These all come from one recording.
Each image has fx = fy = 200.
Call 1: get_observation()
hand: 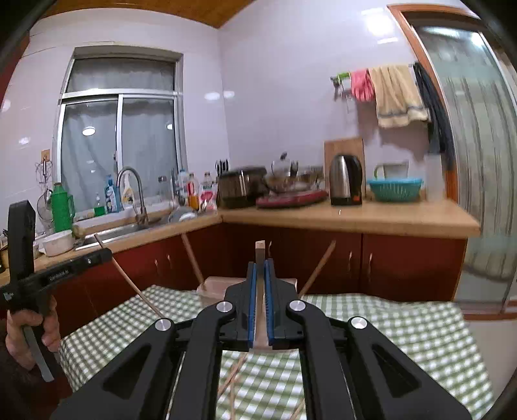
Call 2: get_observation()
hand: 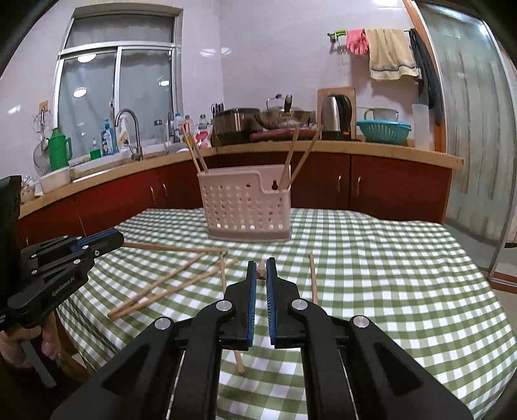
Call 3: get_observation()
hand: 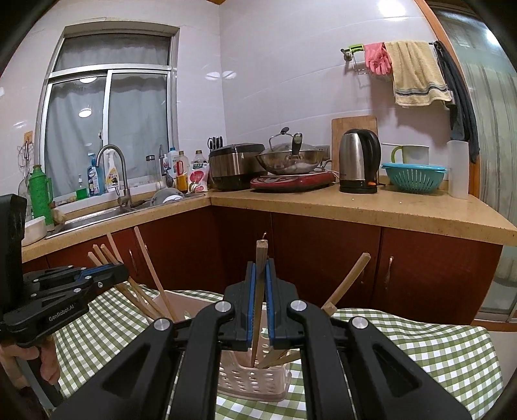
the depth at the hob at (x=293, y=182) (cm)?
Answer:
73.3
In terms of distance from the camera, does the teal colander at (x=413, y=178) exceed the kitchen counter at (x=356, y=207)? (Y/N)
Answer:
Y
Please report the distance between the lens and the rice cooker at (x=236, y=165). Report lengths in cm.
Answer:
95.9
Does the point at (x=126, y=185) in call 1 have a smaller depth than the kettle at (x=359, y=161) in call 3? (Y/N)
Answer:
N
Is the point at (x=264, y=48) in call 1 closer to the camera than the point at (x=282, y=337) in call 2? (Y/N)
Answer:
N
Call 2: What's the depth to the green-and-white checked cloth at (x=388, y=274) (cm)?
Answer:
26.2
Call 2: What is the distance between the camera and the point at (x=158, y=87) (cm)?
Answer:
130.3
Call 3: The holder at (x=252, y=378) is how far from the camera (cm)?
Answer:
18.0
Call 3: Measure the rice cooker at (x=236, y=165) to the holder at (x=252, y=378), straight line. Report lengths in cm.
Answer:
90.9
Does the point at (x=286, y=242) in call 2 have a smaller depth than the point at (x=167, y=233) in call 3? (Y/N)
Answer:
Y
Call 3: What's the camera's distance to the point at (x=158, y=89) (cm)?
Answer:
126.6
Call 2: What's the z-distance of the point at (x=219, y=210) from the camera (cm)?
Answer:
40.5
